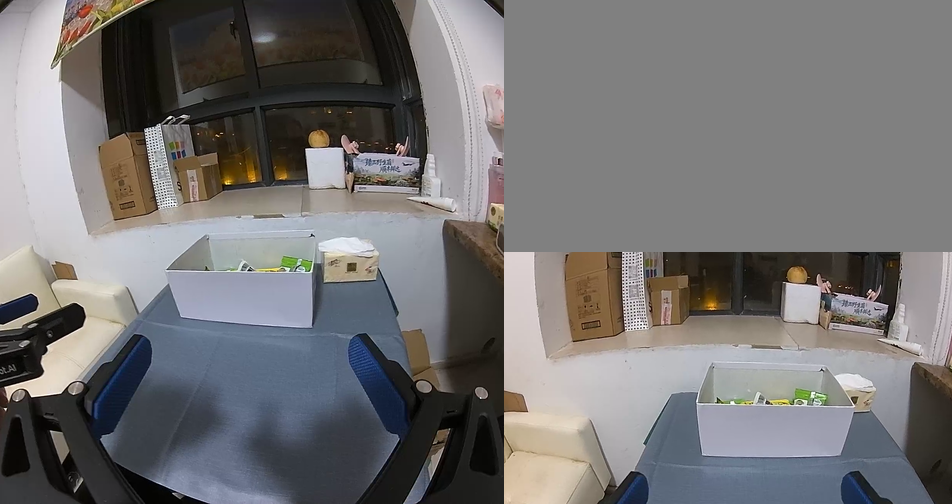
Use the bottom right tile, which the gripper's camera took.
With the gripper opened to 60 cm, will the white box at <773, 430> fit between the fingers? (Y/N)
Y.
